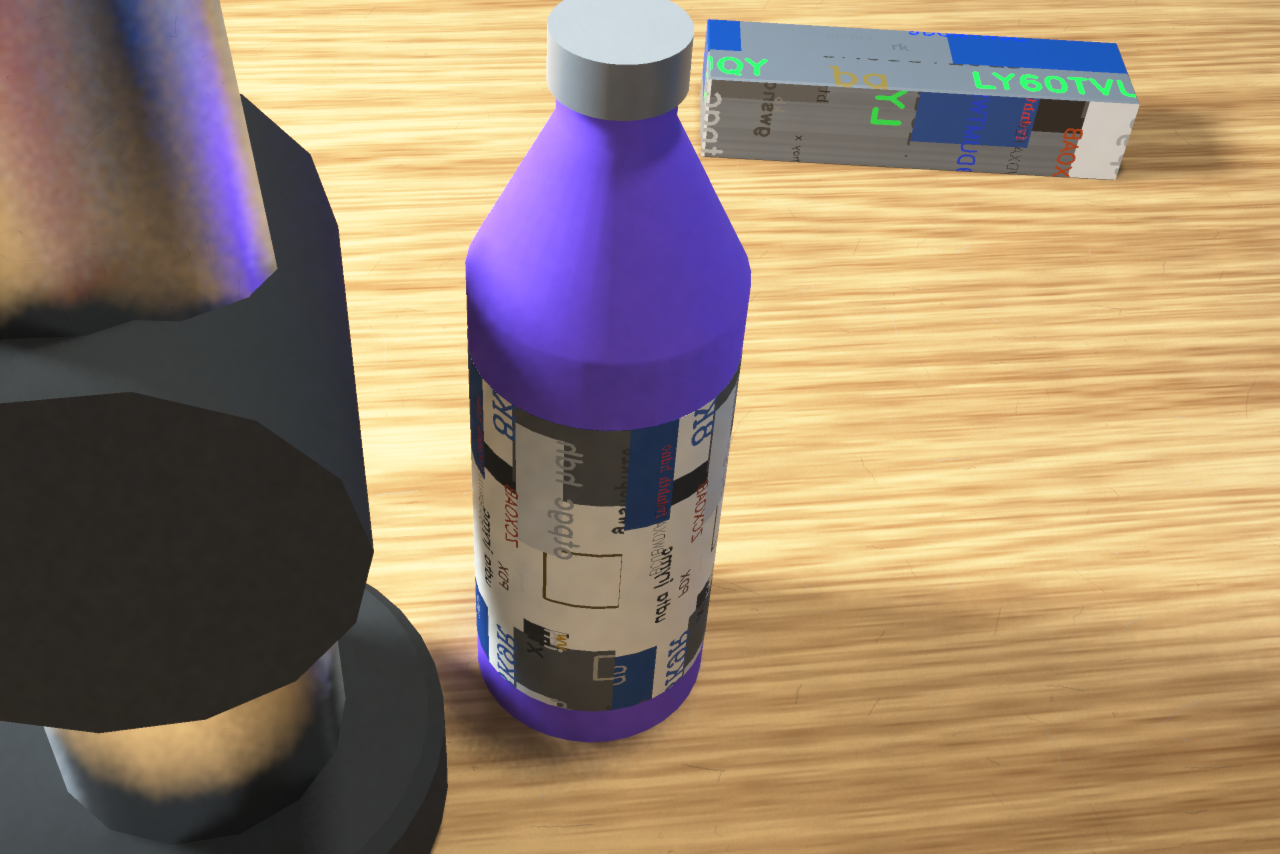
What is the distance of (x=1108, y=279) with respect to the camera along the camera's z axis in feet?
1.968

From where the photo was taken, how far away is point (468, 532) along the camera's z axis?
0.490 meters

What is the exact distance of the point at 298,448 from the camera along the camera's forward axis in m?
0.266

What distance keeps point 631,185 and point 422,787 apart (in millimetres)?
162

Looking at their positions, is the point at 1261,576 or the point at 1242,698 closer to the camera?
the point at 1242,698

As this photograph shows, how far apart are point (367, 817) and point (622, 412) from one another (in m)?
0.120

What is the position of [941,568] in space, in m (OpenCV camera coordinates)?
(0.095, 0.045, 0.490)

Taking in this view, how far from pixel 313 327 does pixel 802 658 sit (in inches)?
8.55

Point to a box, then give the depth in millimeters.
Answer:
[914, 100], 622 millimeters

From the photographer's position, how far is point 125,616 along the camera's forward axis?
286 mm

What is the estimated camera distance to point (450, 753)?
16.97 inches

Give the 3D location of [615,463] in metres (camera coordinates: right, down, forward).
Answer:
(-0.006, 0.008, 0.357)

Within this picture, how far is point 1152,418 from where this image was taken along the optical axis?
545 millimetres

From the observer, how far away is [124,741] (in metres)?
0.340

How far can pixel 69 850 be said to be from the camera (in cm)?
36.6

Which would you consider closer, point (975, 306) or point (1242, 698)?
point (1242, 698)

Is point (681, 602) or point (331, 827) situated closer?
point (331, 827)

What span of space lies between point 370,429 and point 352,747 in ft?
0.504
